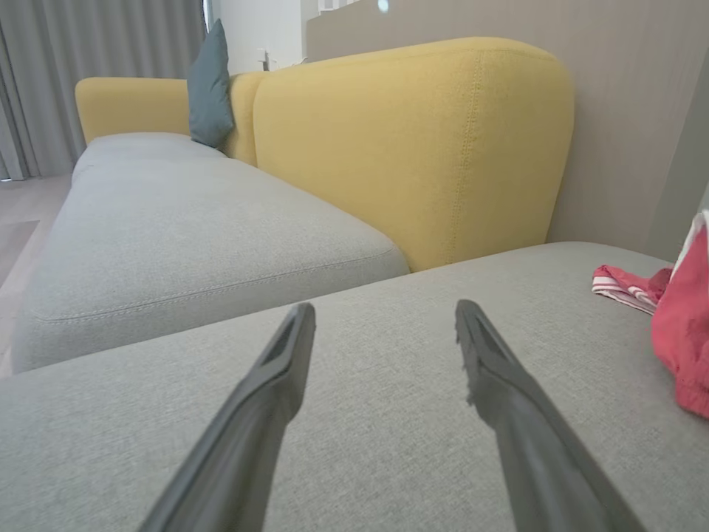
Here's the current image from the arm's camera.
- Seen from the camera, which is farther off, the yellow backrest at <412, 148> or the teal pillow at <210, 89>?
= teal pillow
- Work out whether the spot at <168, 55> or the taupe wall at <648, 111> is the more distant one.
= spot at <168, 55>
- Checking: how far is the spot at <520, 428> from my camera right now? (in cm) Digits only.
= 6.6
